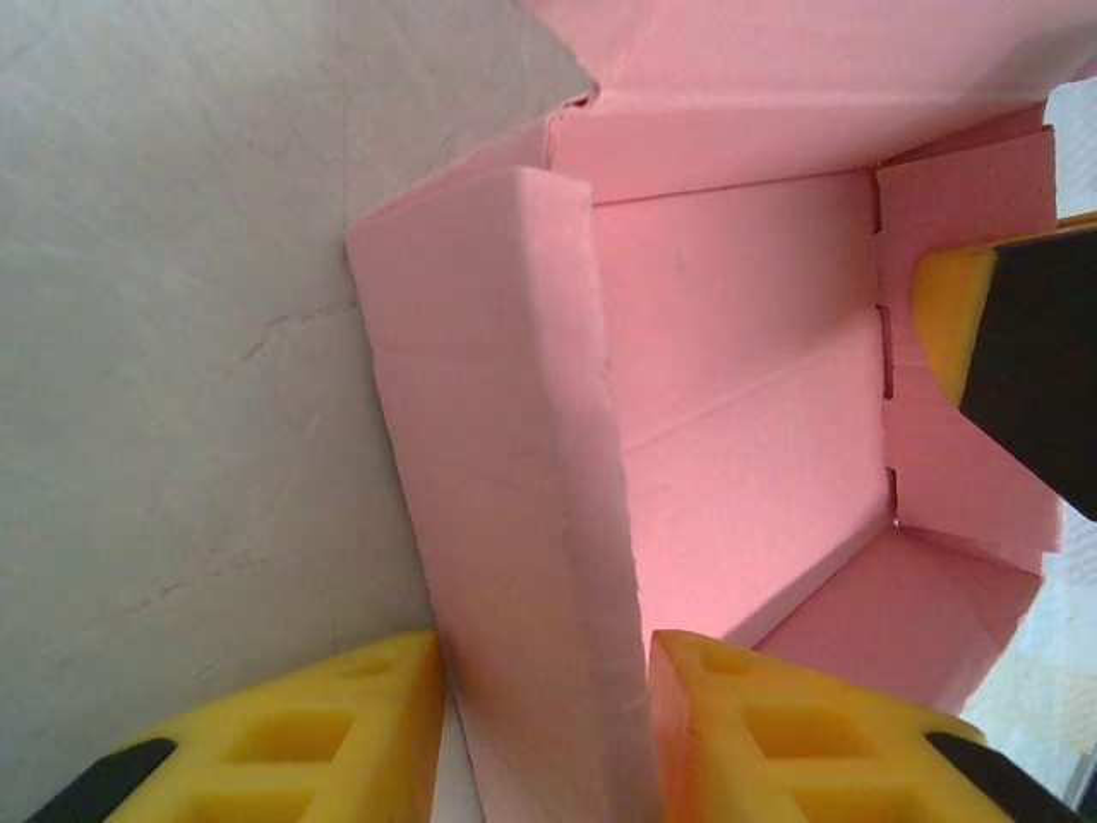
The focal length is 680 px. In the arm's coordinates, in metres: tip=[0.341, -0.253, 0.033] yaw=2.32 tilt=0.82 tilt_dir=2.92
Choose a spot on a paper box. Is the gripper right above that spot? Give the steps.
Paper box: pixel (669, 415)
Going straight down, the gripper lands at: (486, 642)
Error right in the picture ≈ 0.041 m
Error up in the picture ≈ 0.033 m
Picture right, in the arm's axes = (cos(yaw), sin(yaw)) = (cos(2.32), sin(2.32)) = (-0.681, 0.732)
Picture up, in the arm's axes = (-sin(yaw), cos(yaw)) = (-0.732, -0.681)
Move = error right × picture right + error up × picture up = 0.041 × (-0.681, 0.732) + 0.033 × (-0.732, -0.681) = (-0.052, 0.008) m
Goal = tip + move = (0.341, -0.253) + (-0.052, 0.008) = (0.289, -0.245) m
Distance to move = √((-0.052)² + 0.008²) = 0.053 m
Lined up (within 0.02 m)? 0.053 ≥ 0.02, so no
